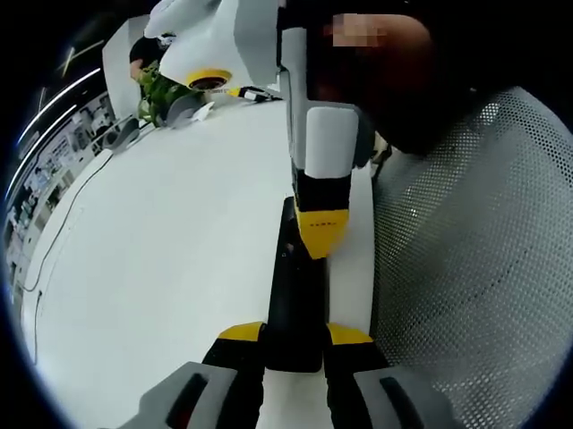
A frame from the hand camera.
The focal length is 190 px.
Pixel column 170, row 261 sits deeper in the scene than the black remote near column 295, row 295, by 2.9 cm.
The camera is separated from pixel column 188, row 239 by 16.9 cm.
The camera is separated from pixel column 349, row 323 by 12.1 cm.
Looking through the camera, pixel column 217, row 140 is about 30.4 cm away.
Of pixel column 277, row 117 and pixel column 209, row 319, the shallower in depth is pixel column 209, row 319.
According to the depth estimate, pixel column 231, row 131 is 32.4 cm from the camera.
